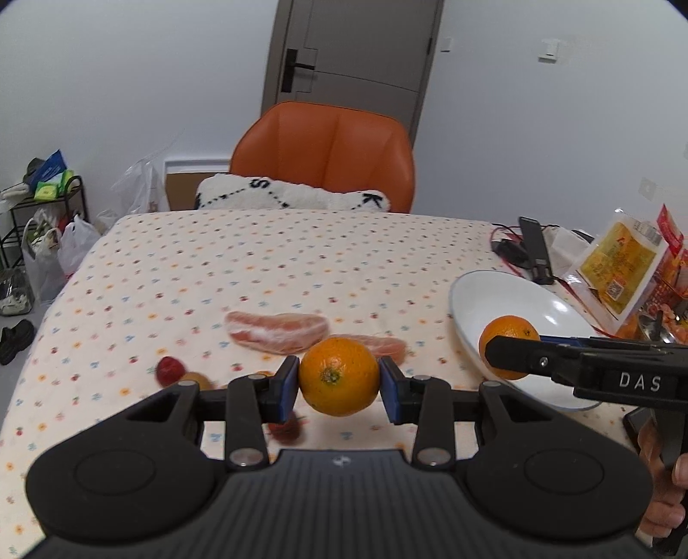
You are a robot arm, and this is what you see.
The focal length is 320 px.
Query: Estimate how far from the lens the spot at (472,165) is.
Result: about 128.9 centimetres
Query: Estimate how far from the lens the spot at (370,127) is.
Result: about 75.7 centimetres
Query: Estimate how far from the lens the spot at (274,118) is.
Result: about 75.1 centimetres
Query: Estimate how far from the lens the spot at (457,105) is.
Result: about 131.4 centimetres
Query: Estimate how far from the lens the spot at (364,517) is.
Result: about 4.3 centimetres
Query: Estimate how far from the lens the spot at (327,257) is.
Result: about 39.3 centimetres
